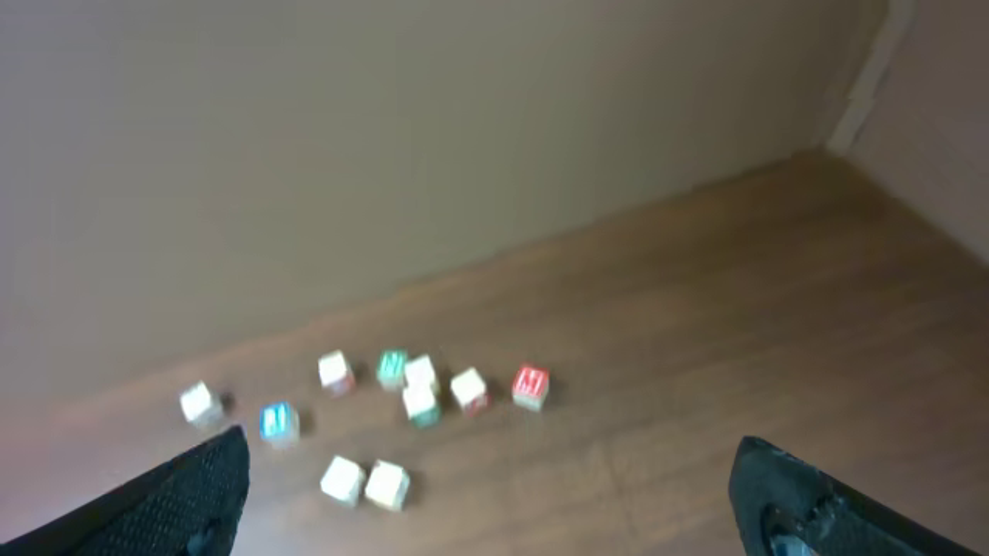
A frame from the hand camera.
Question: From the camera's spot, on which side of the bee cube at column 337, row 380 should I tell someone to look for the ladybug cube at column 530, row 386, right or left?
(1) right (2) left
Answer: (1)

Question: If y grows downward from the top of the photo, does the flower cube at column 387, row 491 have a smaller y than the bee cube at column 337, row 380?
(1) no (2) yes
Answer: (1)

Question: For a person standing where the camera is and facing the same way, which hand, left or right, is nearer to the bee cube at column 337, row 380?
(1) left (2) right
Answer: (1)

